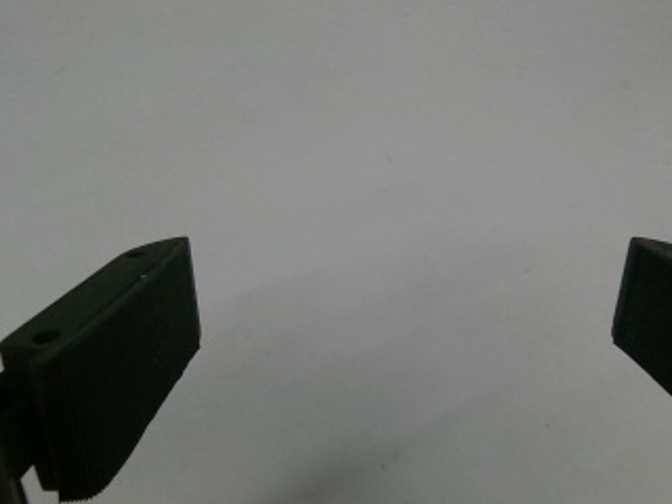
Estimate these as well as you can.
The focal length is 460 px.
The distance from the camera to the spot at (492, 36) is 27.8 cm.
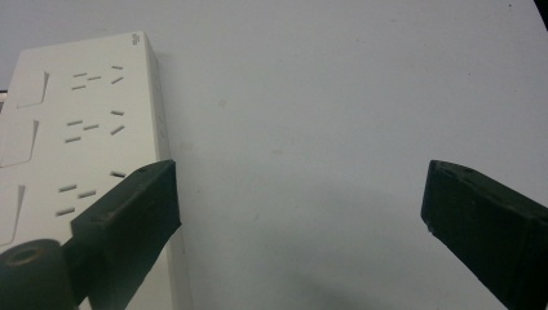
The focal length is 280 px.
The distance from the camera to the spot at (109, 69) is 18.6 cm.
